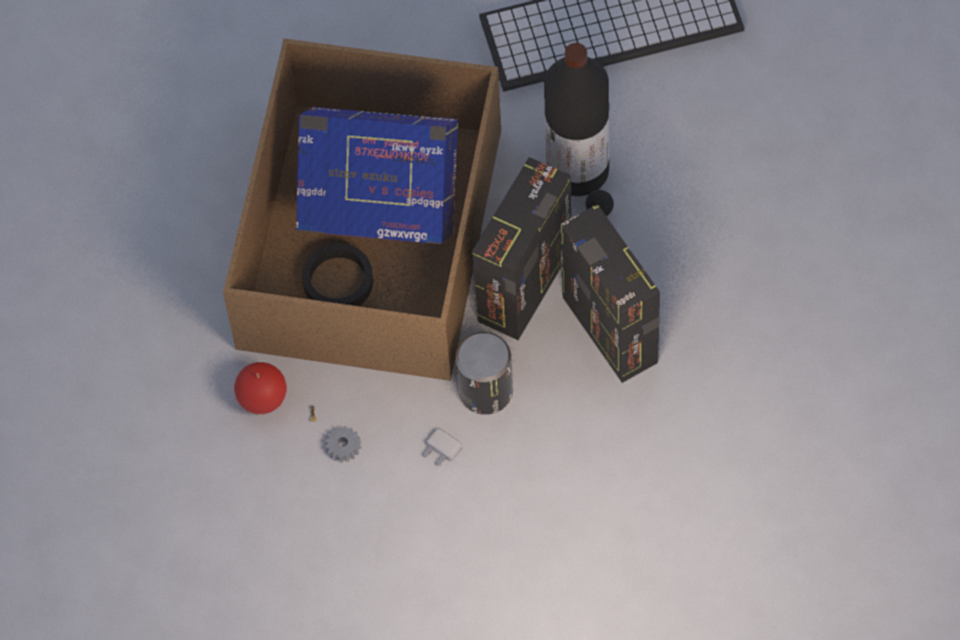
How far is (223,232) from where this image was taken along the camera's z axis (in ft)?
15.48

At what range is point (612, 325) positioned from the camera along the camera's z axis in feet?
14.71

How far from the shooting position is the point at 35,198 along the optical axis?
4755mm

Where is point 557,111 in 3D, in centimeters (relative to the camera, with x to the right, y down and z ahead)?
(10.4, -28.0, 453.7)

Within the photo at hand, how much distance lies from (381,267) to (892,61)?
79.0 centimetres

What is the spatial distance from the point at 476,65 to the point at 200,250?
465 mm

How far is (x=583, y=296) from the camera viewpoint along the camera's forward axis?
4545 mm

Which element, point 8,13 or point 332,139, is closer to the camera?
point 332,139

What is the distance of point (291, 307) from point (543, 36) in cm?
62.0

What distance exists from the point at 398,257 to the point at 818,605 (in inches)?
30.15

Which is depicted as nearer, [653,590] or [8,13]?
[653,590]

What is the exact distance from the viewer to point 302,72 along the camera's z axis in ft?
15.49

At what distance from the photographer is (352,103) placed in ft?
15.66

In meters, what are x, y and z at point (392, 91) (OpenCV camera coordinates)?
(-0.122, -0.319, 4.724)

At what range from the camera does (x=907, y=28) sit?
483.3cm

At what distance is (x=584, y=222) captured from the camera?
175.84 inches
